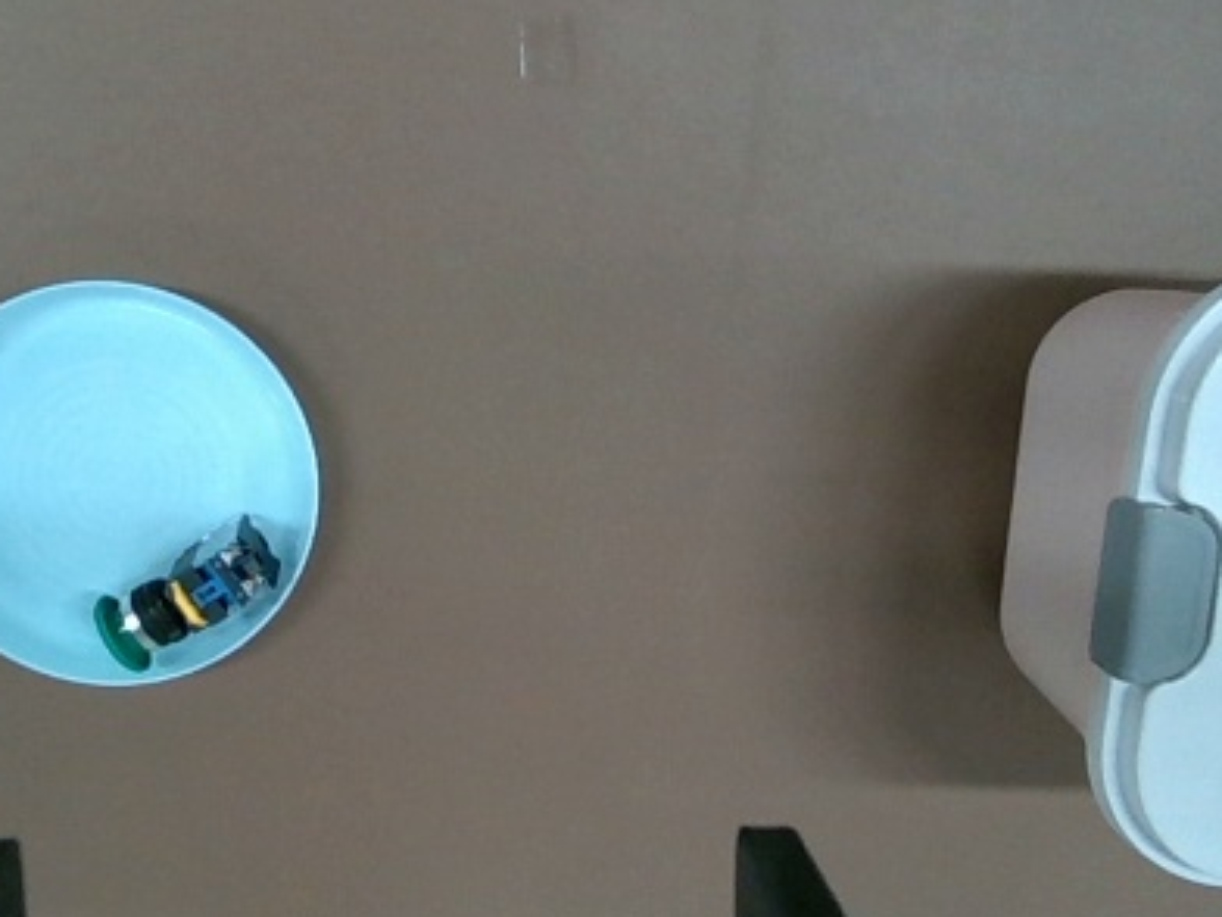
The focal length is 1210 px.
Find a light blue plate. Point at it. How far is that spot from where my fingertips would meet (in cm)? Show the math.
Where the fingertips would meet: pixel (388, 857), depth ≈ 16.4 cm
Light blue plate: pixel (98, 419), depth ≈ 54.6 cm
Ahead = object depth - fingertip depth = 54.6 - 16.4 = 38.2 cm
Right of the fingertips ≈ -15.5 cm
Down from the fingertips ≈ -5.4 cm
Total distance = √(ahead² + right² + down²) = √(38.2² + (-15.5)² + (-5.4)²) = 41.6 cm
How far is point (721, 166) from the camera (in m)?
0.539
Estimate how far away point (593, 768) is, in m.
0.590
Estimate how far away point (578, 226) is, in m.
0.541
